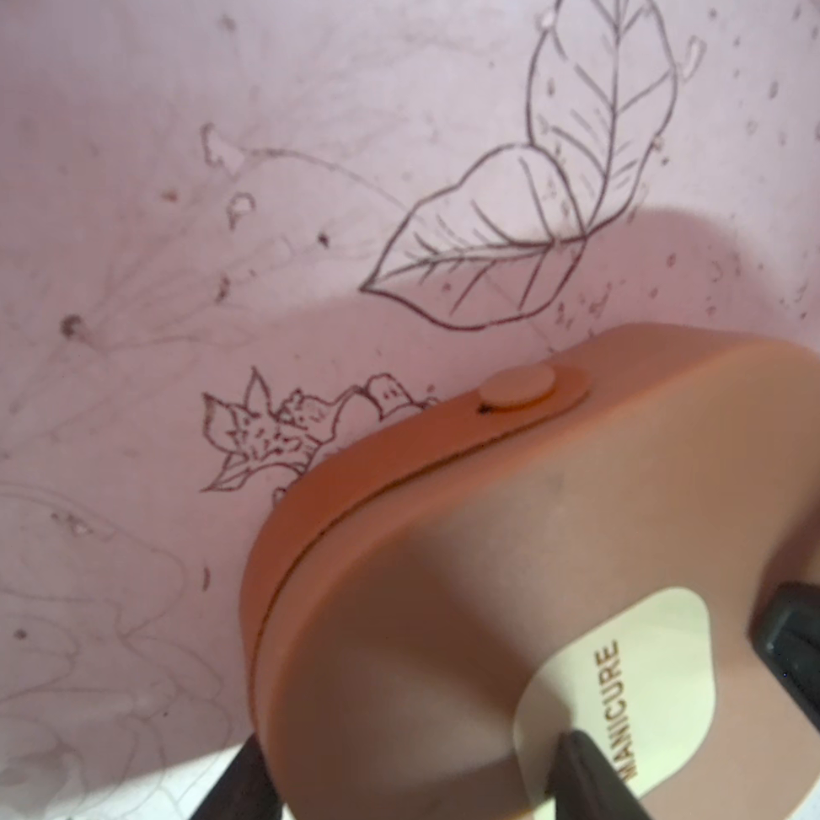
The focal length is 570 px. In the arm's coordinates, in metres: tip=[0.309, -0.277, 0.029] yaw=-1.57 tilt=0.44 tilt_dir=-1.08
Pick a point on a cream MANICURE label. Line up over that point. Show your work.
Cream MANICURE label: at (627, 685)
Going straight down, the gripper lands at: (423, 764)
Offset right in the image ≈ 0.032 m
Offset up in the image ≈ 0.013 m
Image right, in the arm's axes = (cos(yaw), sin(yaw)) = (cos(-1.57), sin(-1.57)) = (0.001, -1.000)
Image up, in the arm's axes = (-sin(yaw), cos(yaw)) = (1.000, 0.001)
Move = offset right · image right + offset up · image up = 0.032 · (0.001, -1.000) + 0.013 · (1.000, 0.001) = (0.013, -0.032) m
Target = tip + move = (0.309, -0.277) + (0.013, -0.032) = (0.322, -0.309) m
Length of the move = √(0.013² + (-0.032)²) = 0.035 m
Lined up to begin with (within 0.02 m)? 0.035 ≥ 0.02, so no
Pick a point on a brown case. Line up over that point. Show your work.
Brown case: at (486, 527)
Going straight down, the gripper lands at: (423, 764)
Offset right in the image ≈ 0.005 m
Offset up in the image ≈ 0.044 m
Image right, in the arm's axes = (cos(yaw), sin(yaw)) = (cos(-1.57), sin(-1.57)) = (0.001, -1.000)
Image up, in the arm's axes = (-sin(yaw), cos(yaw)) = (1.000, 0.001)
Move = offset right · image right + offset up · image up = 0.005 · (0.001, -1.000) + 0.044 · (1.000, 0.001) = (0.044, -0.005) m
Target = tip + move = (0.309, -0.277) + (0.044, -0.005) = (0.353, -0.282) m
Length of the move = √(0.044² + (-0.005)²) = 0.044 m
Lined up to begin with (within 0.02 m)? 0.044 ≥ 0.02, so no
